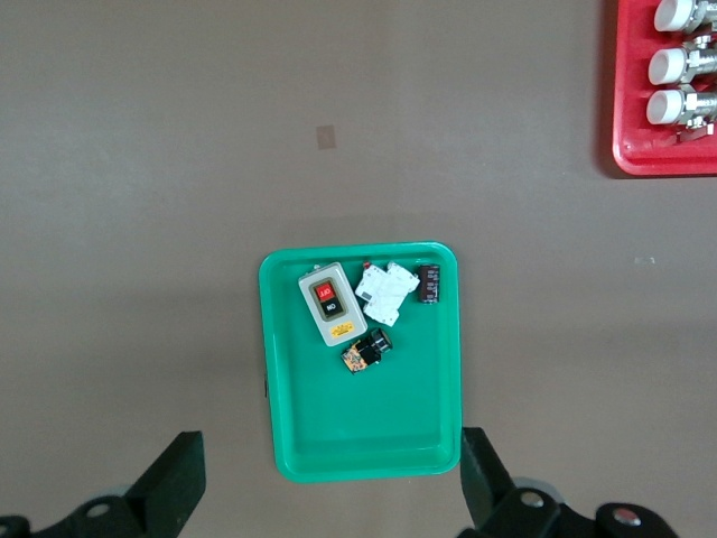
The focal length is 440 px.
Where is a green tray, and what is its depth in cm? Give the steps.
Pixel: (384, 420)
Edges: (356, 246), (370, 478)
Apparent size = √((370 - 356)² + (478 - 246)²) = 232 px
True size ≈ 32.9 cm
Depth = focal length × true size / apparent size = 440 × 32.9 / 232 = 62.4 cm
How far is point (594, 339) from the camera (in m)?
0.622
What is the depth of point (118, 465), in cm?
63.7
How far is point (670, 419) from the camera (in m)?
0.642
